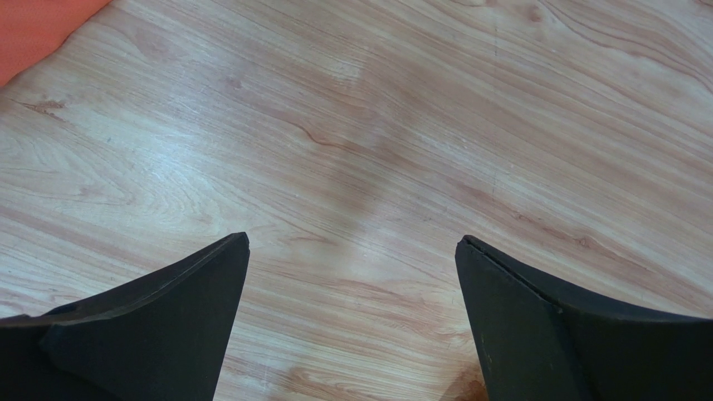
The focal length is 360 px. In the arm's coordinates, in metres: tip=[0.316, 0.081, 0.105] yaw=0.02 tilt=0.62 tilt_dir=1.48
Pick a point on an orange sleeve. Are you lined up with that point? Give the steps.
Orange sleeve: at (38, 21)
Where the gripper would land if lowered vertically: (341, 189)
Gap right in the picture ~ -0.166 m
Gap up in the picture ~ 0.101 m
Picture right, in the arm's axes = (cos(yaw), sin(yaw)) = (cos(0.02), sin(0.02)) = (1.000, 0.020)
Picture up, in the arm's axes = (-sin(yaw), cos(yaw)) = (-0.020, 1.000)
Move = gap right * picture right + gap up * picture up = -0.166 * (1.000, 0.020) + 0.101 * (-0.020, 1.000) = (-0.168, 0.098) m
Goal = tip + move = (0.316, 0.081) + (-0.168, 0.098) = (0.148, 0.179) m
Distance to move = sqrt((-0.168)**2 + 0.098**2) = 0.194 m
Lined up (within 0.02 m)? 0.194 >= 0.02, so no
